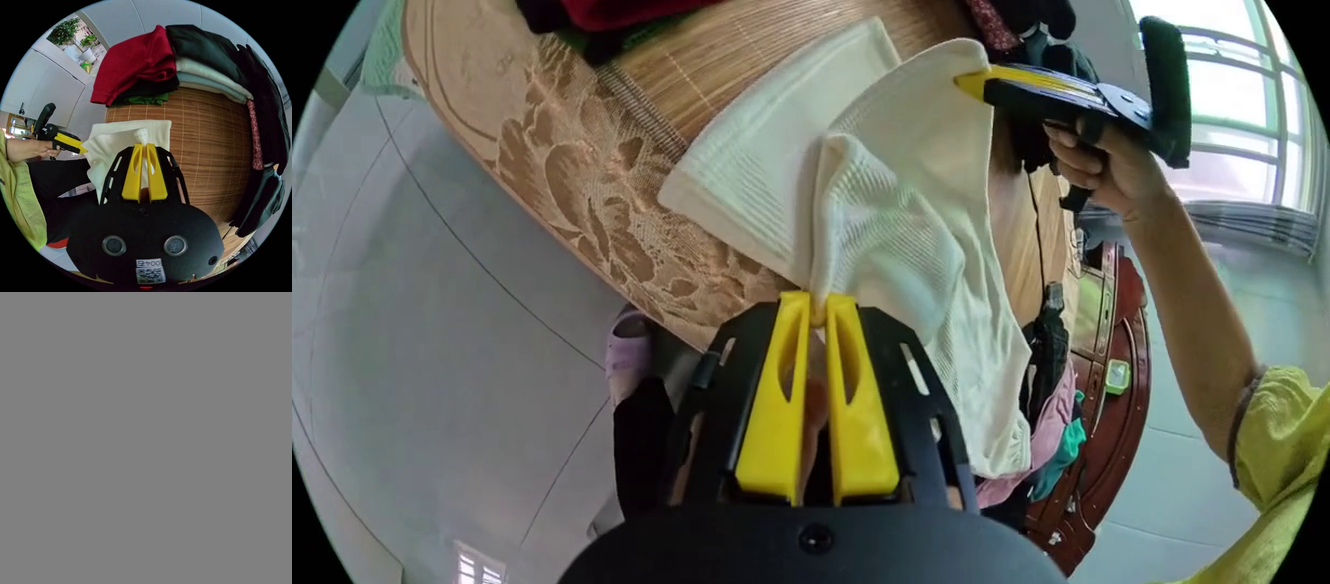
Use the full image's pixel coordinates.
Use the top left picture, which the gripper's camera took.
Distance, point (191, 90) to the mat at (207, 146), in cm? That's roughly 26.0 cm.
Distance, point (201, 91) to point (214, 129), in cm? That's roughly 18.7 cm.
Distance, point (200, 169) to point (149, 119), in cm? That's roughly 28.2 cm.
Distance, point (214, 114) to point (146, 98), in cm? That's roughly 30.1 cm.
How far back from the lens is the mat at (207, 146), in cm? It's roughly 29.1 cm from the lens.
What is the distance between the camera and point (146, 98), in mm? Roughly 310 mm from the viewpoint.
